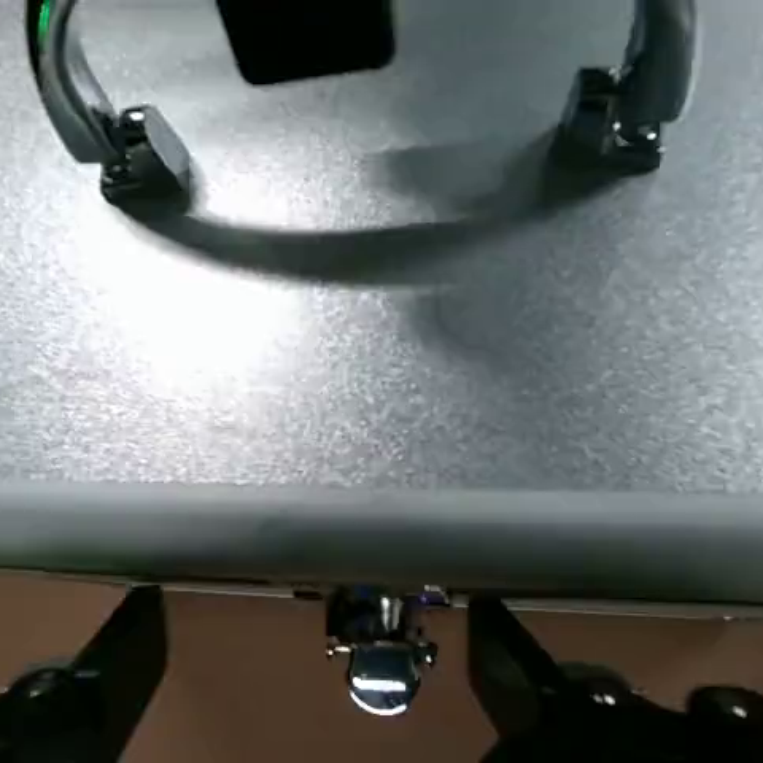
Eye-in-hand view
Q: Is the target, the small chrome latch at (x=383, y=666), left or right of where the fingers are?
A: right
